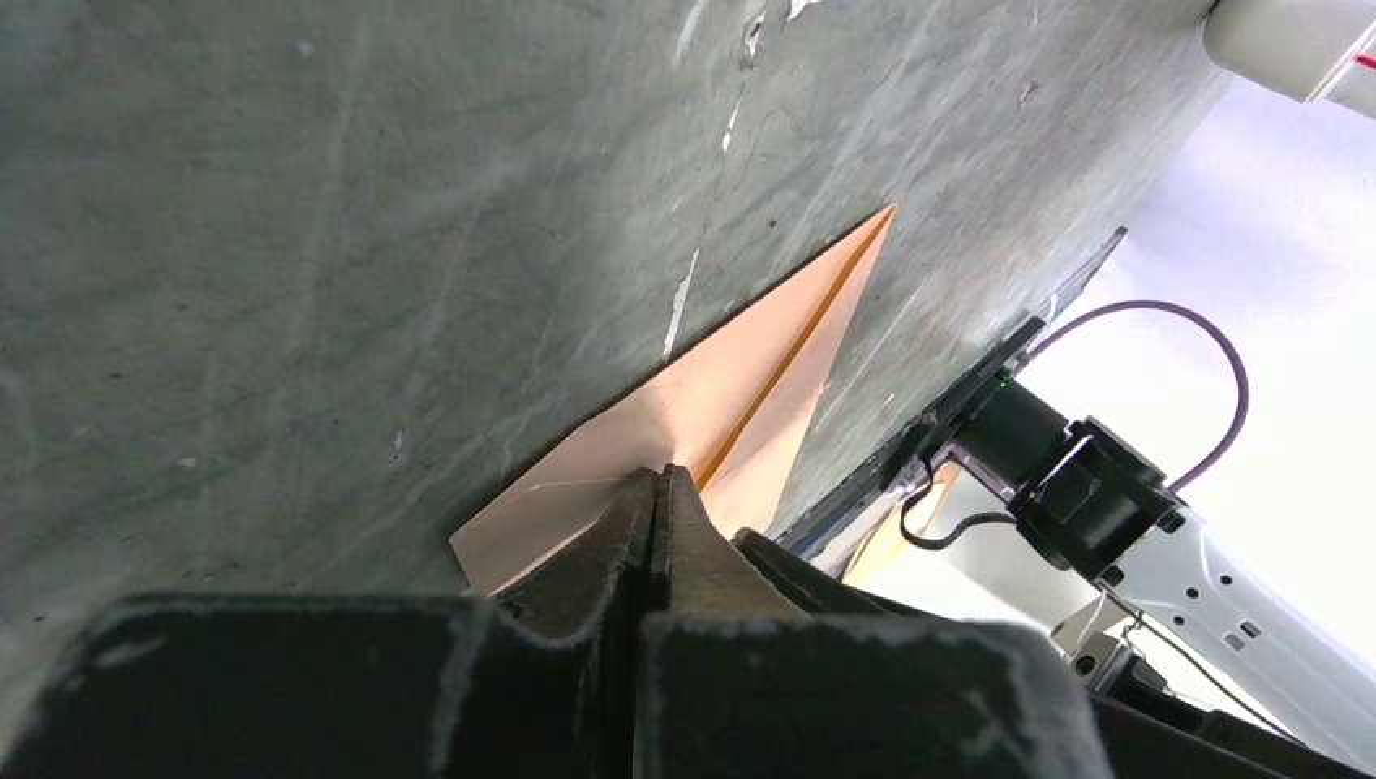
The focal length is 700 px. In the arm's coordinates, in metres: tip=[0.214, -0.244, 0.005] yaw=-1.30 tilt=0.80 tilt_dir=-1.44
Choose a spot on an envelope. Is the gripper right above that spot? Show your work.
Envelope: pixel (731, 382)
Spot straight below the gripper: (648, 467)
Offset right in the picture: about 0.023 m
Offset up in the picture: about 0.010 m
Picture right, in the arm's axes = (cos(yaw), sin(yaw)) = (cos(-1.30), sin(-1.30)) = (0.267, -0.964)
Picture up, in the arm's axes = (-sin(yaw), cos(yaw)) = (0.964, 0.267)
Move = offset right * picture right + offset up * picture up = 0.023 * (0.267, -0.964) + 0.010 * (0.964, 0.267) = (0.016, -0.020) m
Target = tip + move = (0.214, -0.244) + (0.016, -0.020) = (0.230, -0.264) m
Length of the move = sqrt(0.016^2 + (-0.020)^2) = 0.026 m
Lined up (within 0.02 m)? 0.026 >= 0.02, so no
